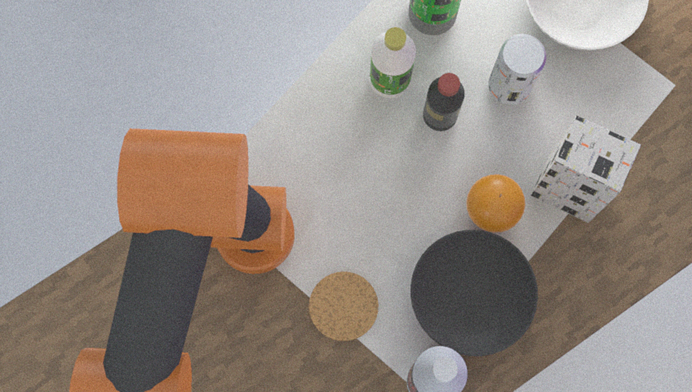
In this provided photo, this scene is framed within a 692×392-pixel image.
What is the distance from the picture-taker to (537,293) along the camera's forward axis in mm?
1413

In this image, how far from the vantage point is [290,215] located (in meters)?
1.451

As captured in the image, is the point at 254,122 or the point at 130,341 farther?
the point at 254,122

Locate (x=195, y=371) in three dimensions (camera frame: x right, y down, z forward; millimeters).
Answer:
(-213, 249, 1427)

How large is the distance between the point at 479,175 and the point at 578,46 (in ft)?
0.826

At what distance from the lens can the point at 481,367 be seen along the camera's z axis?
1.430 metres

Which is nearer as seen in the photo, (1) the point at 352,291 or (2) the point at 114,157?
(1) the point at 352,291

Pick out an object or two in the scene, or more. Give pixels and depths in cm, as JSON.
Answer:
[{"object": "coaster", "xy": [343, 305], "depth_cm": 144.6}, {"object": "bowl", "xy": [474, 292], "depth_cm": 145.2}]

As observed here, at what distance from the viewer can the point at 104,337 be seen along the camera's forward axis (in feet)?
4.719

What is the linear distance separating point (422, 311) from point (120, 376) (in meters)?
0.621

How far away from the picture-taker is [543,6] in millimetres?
1561

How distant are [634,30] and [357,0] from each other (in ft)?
3.878

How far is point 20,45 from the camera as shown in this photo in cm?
254.5

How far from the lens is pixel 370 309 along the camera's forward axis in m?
1.445

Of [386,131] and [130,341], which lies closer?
[130,341]

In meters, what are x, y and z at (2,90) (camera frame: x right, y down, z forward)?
(-0.859, -0.264, 2.514)

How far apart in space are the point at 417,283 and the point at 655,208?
1.238 feet

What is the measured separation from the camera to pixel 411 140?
4.966ft
